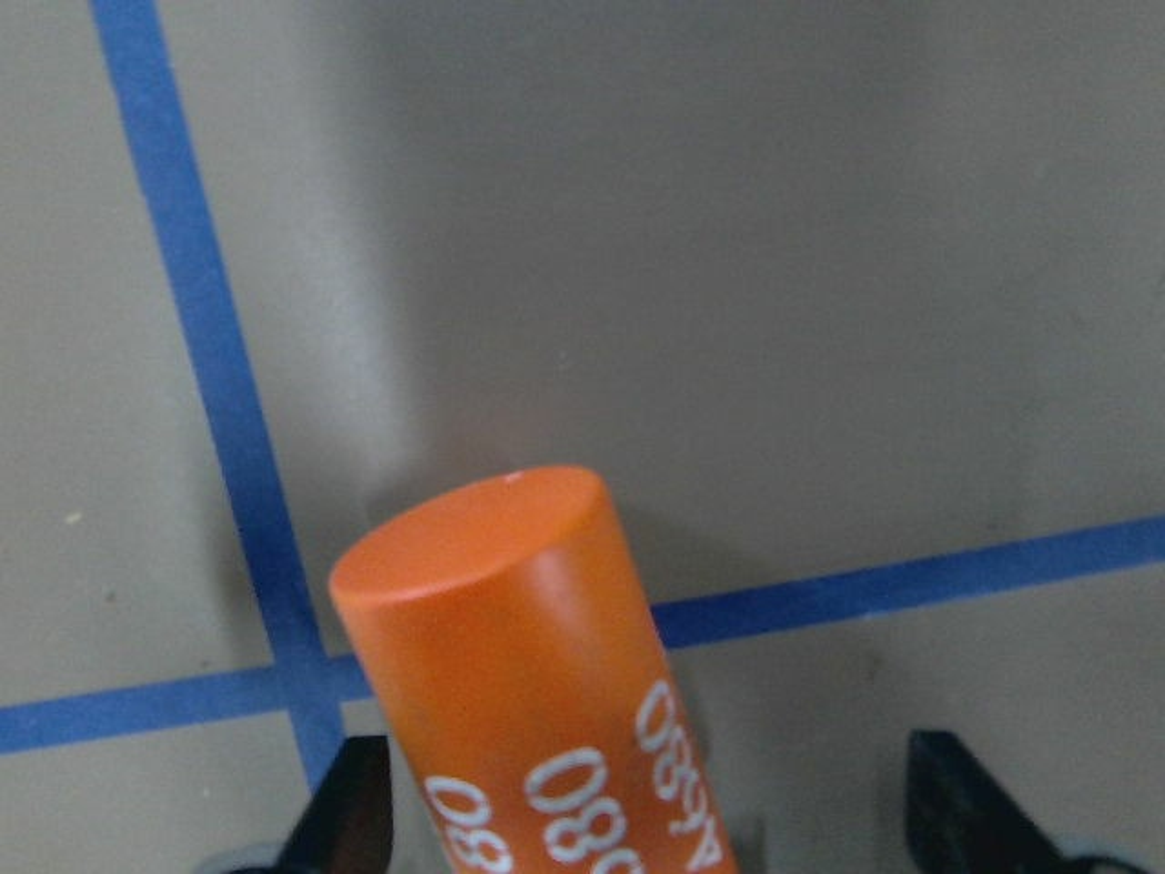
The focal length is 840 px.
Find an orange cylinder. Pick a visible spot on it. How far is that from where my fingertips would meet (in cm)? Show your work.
Where the fingertips would meet: at (652, 742), depth: about 16.0 cm
Orange cylinder: at (496, 614), depth: about 11.4 cm
Forward = object depth - fingertip depth = 11.4 - 16.0 = -4.6 cm
Right of the fingertips: about -2.5 cm
Down from the fingertips: about -3.4 cm
Total distance = sqrt(forward^2 + right^2 + down^2) = sqrt((-4.6)^2 + (-2.5)^2 + (-3.4)^2) = 6.2 cm
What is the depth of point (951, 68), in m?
0.143
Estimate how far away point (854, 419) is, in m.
0.156
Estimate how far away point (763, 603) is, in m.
0.164
